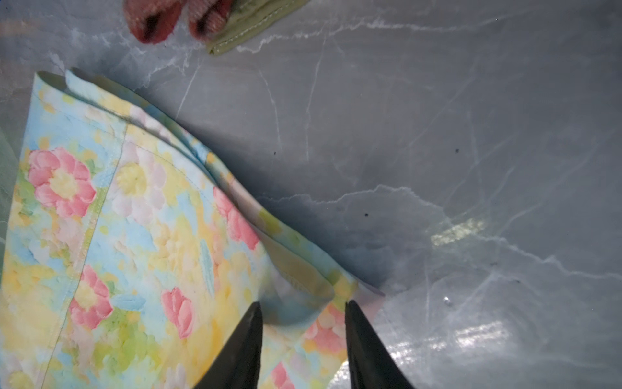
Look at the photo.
Let me know the depth of the point at 172,12. [inches] A rough figure will do. -> approximately 4 inches
Depth of the point at 115,68 from the viewer? [inches] A rough figure will do. -> approximately 6 inches
please estimate depth for the point at 69,319
[inches] A rough figure will do. -> approximately 6 inches
The point at 116,168 vs the point at 522,14: is the first one farther from the camera? (yes/no) -> yes
